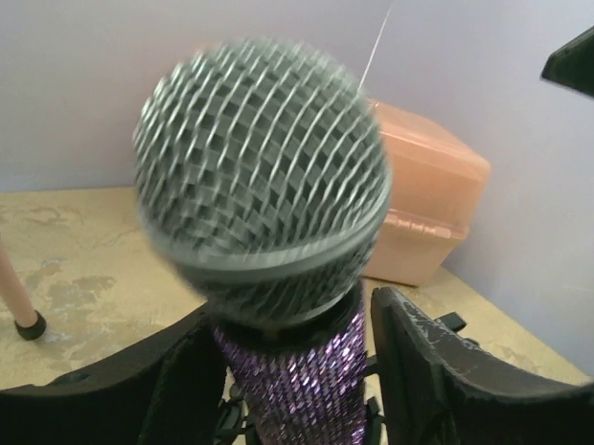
> Quick sanity check: point [400, 133] more than 70 centimetres out from the camera?
no
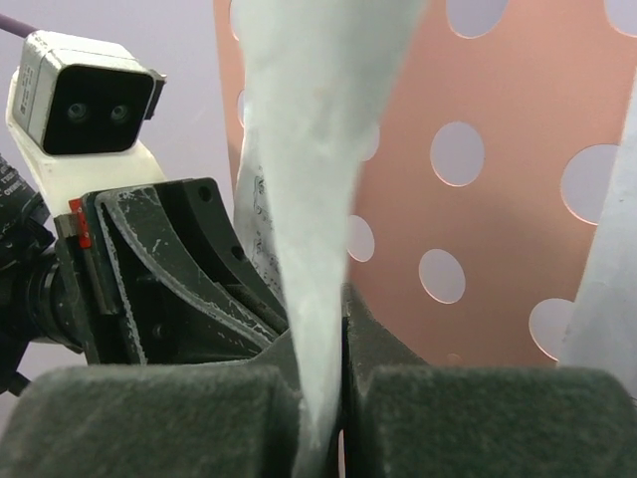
> Quick sanity check: point [74, 139] more than 40 centimetres out from the camera?
no
